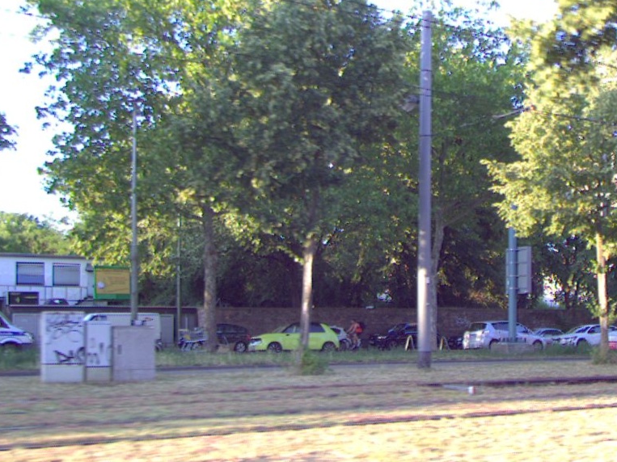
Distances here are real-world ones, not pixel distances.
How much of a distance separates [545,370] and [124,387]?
9452 mm

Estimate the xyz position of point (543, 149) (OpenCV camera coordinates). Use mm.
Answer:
(6861, -2278, 23202)

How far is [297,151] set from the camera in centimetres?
1681

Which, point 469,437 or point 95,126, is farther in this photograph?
point 95,126

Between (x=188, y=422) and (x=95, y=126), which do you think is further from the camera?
(x=95, y=126)

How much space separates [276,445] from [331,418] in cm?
185

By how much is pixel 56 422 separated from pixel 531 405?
641 centimetres

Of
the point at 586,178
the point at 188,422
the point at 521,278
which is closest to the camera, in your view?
the point at 188,422

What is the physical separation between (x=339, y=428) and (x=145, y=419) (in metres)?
2.31

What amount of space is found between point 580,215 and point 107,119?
1853cm

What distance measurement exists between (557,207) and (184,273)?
25.2 m

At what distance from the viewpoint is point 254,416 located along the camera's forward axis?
377 inches

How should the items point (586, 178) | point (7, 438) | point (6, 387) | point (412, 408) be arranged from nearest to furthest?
point (7, 438)
point (412, 408)
point (6, 387)
point (586, 178)

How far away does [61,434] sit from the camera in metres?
8.07

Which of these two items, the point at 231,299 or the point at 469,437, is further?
the point at 231,299

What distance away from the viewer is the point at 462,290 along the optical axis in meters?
62.7

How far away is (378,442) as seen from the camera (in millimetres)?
8118

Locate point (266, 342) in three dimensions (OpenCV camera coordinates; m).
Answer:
(-1.74, 4.50, 33.26)

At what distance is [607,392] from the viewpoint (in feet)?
41.2

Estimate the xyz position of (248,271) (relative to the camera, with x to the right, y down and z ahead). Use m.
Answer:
(-4.24, 2.86, 56.97)

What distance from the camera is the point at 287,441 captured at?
314 inches

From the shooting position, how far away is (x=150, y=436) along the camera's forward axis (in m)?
8.20

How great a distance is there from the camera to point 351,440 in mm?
8040
